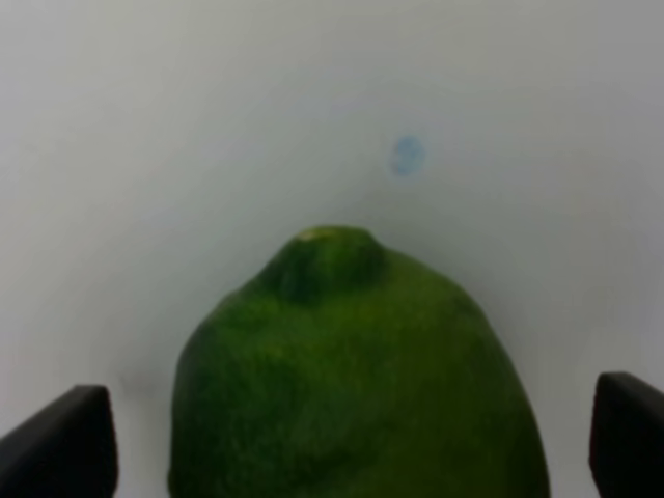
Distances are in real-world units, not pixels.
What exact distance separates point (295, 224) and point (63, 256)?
0.164 feet

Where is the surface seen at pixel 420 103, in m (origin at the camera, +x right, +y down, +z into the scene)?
(0.019, -0.032, 0.134)

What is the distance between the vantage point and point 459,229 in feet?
0.466

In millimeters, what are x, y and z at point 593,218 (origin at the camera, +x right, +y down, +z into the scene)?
(61, -8, 146)

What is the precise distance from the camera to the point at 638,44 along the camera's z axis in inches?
5.32

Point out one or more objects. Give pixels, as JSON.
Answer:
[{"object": "lime", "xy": [358, 384]}]

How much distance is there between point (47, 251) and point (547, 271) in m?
0.113

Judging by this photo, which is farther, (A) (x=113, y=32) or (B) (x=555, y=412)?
(B) (x=555, y=412)

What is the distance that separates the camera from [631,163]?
0.470ft

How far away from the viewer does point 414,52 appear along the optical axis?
130mm

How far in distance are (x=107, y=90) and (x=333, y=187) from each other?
5.0 cm

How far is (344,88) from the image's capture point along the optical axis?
0.431 feet

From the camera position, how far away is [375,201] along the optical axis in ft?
0.454

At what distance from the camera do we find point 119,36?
123 mm

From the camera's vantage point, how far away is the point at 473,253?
144 millimetres
